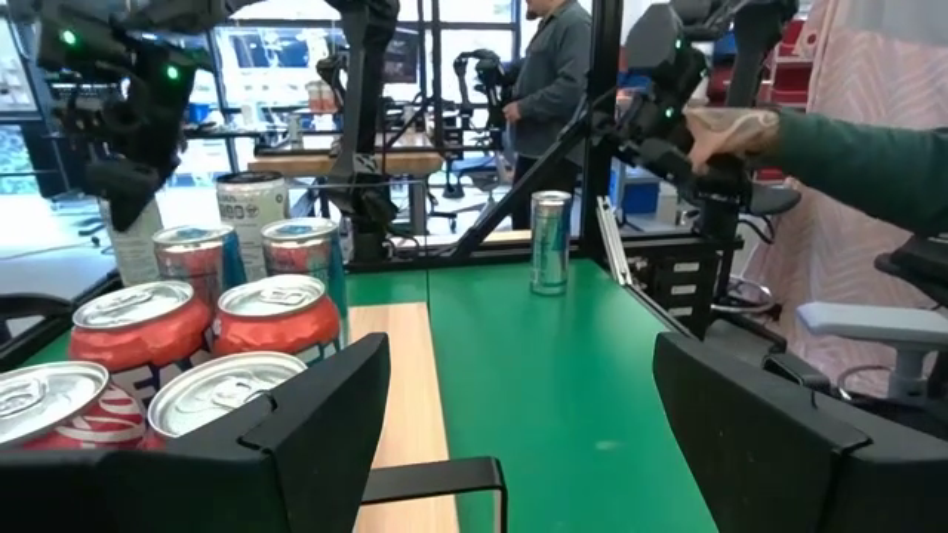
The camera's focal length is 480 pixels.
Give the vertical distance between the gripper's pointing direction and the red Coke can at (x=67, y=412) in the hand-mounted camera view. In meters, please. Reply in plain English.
0.049 m down in the wrist view.
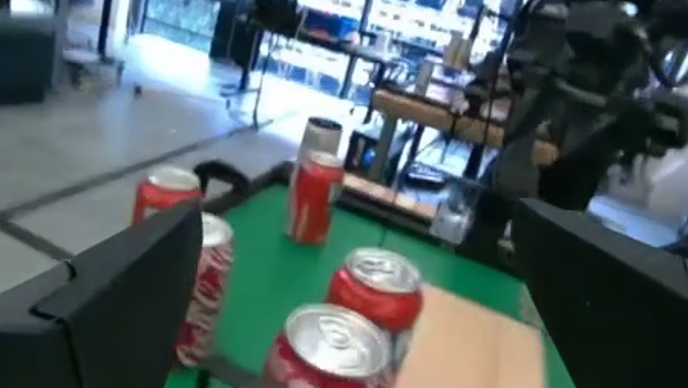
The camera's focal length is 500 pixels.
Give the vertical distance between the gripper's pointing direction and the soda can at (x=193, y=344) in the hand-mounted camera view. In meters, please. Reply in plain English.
0.254 m down in the wrist view.
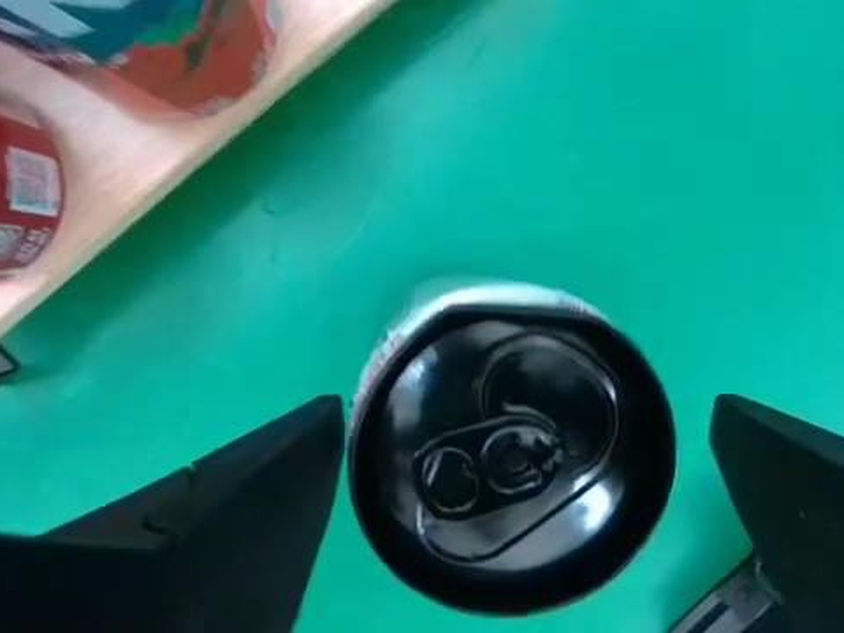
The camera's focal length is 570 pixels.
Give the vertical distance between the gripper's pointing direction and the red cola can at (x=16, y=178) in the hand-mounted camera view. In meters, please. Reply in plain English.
0.040 m up in the wrist view.
